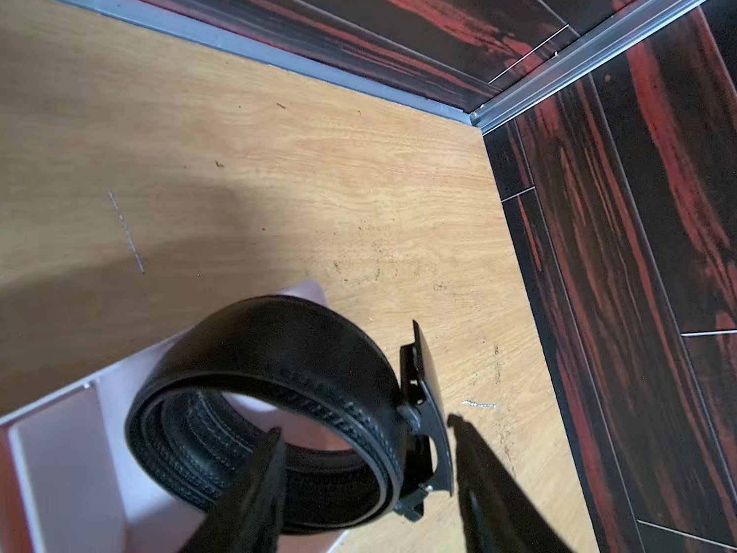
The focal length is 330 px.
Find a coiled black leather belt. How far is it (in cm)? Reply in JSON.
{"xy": [275, 349], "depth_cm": 11.1}
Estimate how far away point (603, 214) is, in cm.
45.7
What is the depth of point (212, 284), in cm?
22.9
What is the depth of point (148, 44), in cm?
24.6
